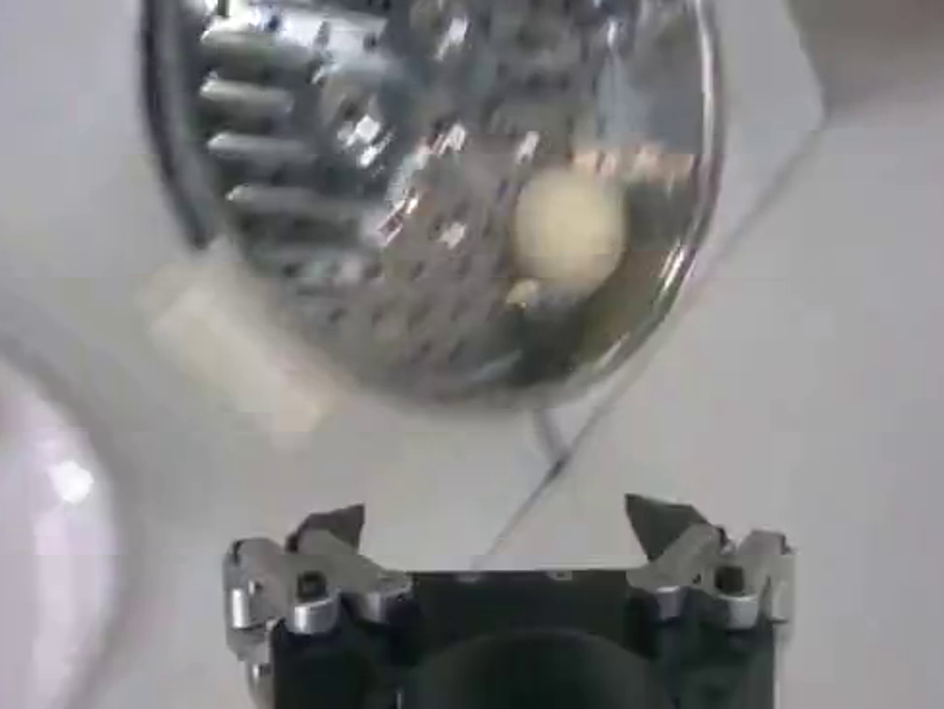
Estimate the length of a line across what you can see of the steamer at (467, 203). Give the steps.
Actual size: about 28.0 cm
Opposite edges: (172, 203), (713, 203)
Apparent size = 713 - 172 = 541 px
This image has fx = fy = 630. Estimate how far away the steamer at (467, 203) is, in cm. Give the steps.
Depth = focal length * actual size / apparent size = 630 * 28.0 / 541 = 32.6 cm
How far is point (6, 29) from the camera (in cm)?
36.2
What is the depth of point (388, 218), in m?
0.34
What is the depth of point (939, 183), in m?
0.58
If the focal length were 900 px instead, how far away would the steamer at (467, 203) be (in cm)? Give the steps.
Depth = focal length * actual size / apparent size = 900 * 28.0 / 541 = 46.6 cm
